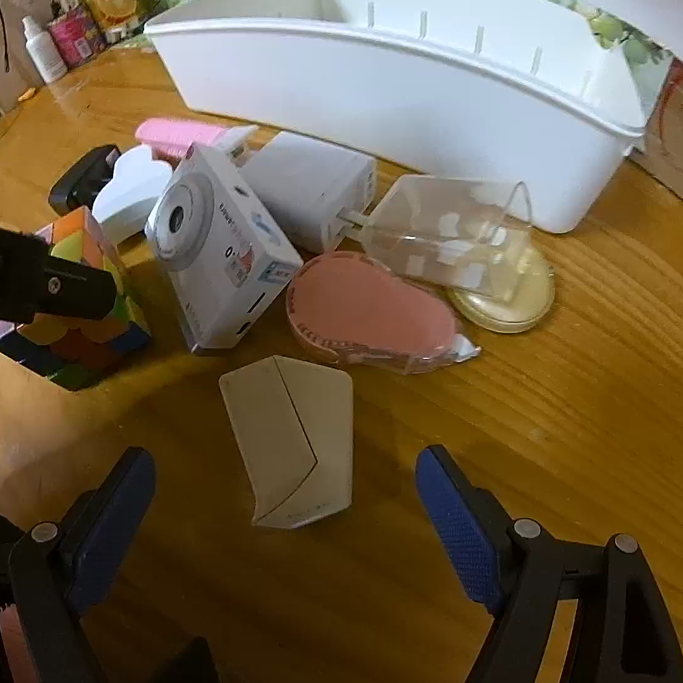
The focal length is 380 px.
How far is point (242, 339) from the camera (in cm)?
17.0
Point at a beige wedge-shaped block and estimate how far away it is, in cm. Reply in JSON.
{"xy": [294, 436], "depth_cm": 12.4}
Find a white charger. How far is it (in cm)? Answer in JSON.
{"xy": [313, 187], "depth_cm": 16.2}
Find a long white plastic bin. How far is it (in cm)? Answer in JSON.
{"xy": [405, 93], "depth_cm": 14.8}
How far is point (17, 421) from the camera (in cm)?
17.1
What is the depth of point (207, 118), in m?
0.256
